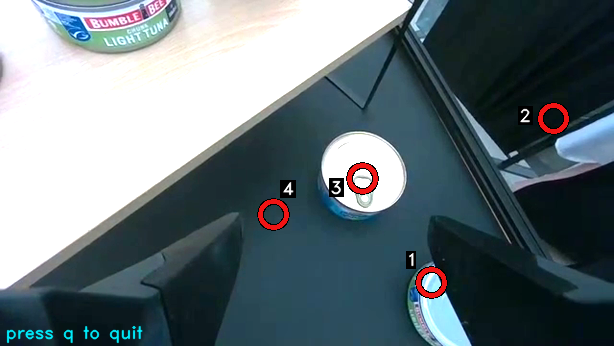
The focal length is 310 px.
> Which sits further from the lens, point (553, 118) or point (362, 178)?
point (553, 118)
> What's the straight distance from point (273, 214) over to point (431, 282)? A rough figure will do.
0.16 m
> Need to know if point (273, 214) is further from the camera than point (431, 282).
yes
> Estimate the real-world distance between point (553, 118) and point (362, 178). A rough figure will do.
1.23 m
